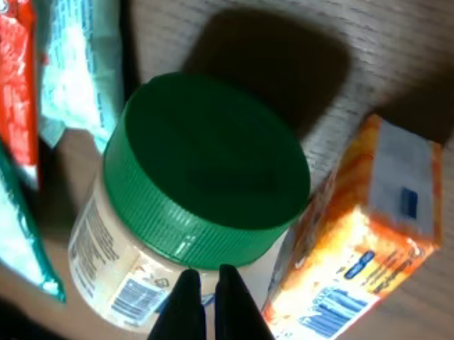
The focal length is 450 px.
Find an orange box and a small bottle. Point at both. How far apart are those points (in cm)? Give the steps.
Orange box: pixel (363, 239), depth ~ 11.9 cm
Small bottle: pixel (199, 193), depth ~ 12.6 cm
Gap across the image ~ 4.5 cm
Depth gap = 12.6 - 11.9 = 0.7 cm
Distance = sqrt(gap across the image**2 + depth gap**2) = sqrt(4.5**2 + 0.7**2) = 4.6 cm
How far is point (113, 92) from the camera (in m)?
0.176
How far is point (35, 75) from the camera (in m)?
0.168
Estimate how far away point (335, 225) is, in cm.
12.4
